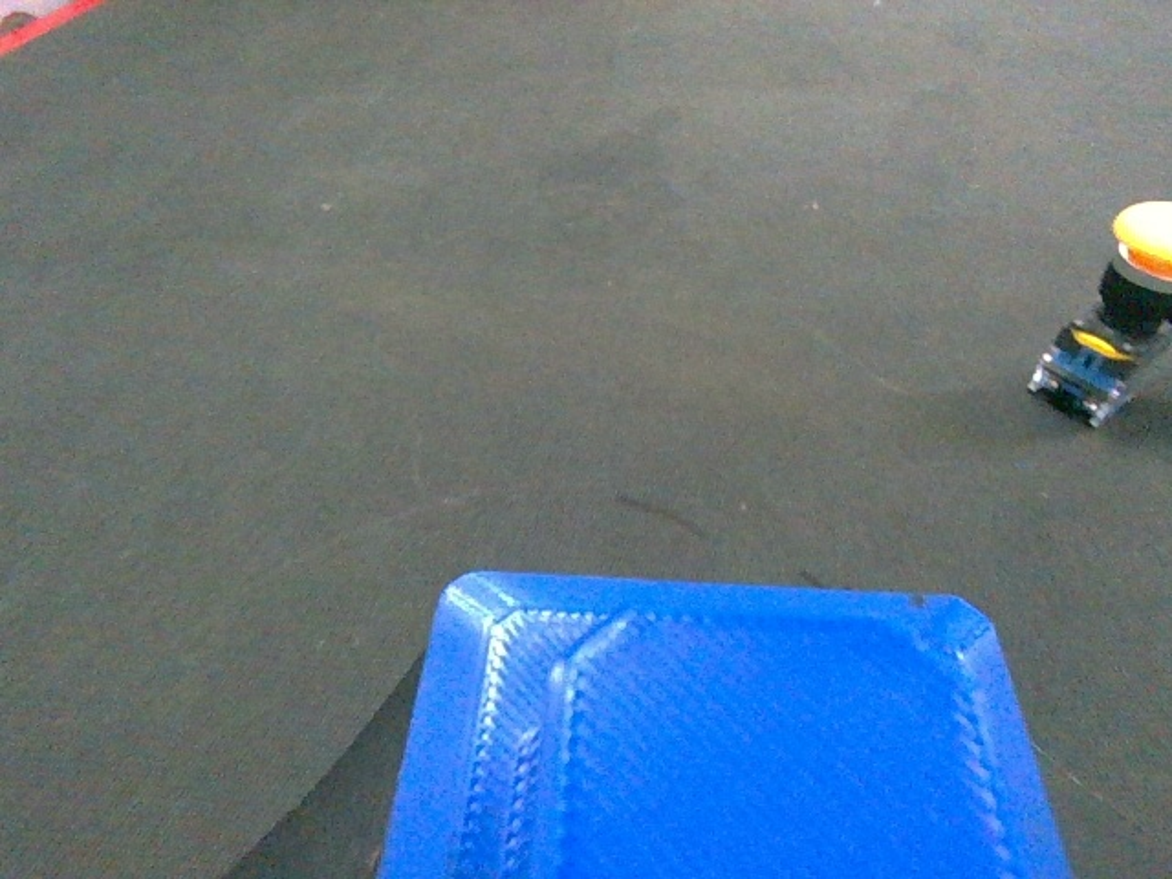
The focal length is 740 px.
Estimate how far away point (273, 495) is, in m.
0.28
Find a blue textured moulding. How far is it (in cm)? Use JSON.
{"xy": [612, 727], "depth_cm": 6.7}
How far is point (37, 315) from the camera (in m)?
0.36
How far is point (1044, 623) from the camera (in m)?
0.23
